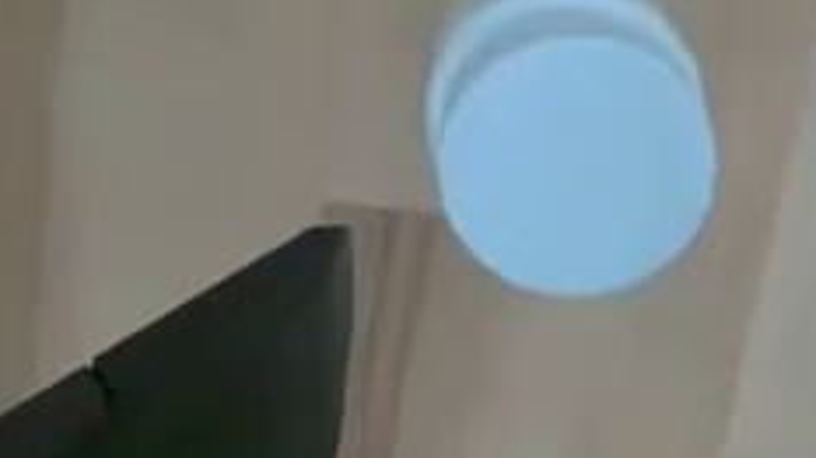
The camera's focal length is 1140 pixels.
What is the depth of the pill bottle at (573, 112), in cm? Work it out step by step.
Actual span ≈ 3.4 cm
Endpoints: (430, 143), (700, 86)
Span in the image = √((700 - 430)² + (143 - 86)²) = 276 px
Distance = focal length × actual span / span in the image = 1140 × 3.4 / 276 = 14.0 cm
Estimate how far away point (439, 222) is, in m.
0.222
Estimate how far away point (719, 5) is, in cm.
21.0
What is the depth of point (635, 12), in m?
0.155
